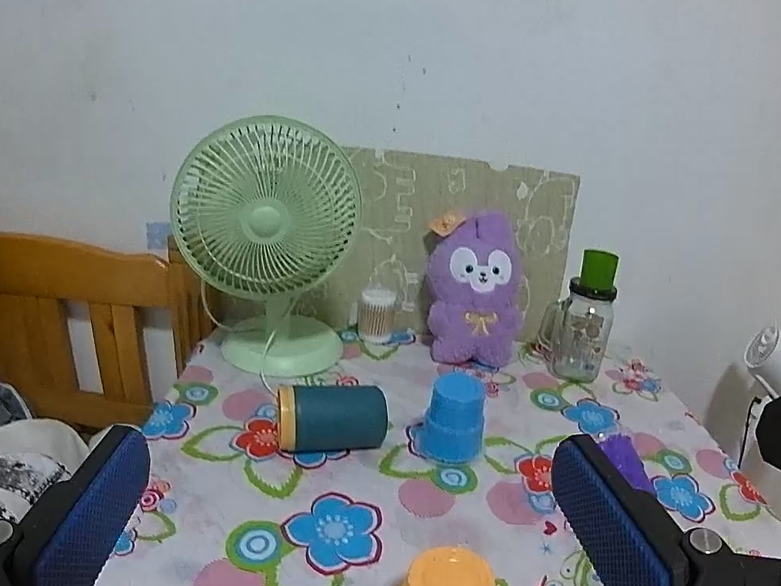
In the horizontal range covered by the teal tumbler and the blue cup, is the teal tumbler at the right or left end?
Left
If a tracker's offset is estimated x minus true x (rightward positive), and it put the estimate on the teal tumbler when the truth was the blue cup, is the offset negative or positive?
Negative
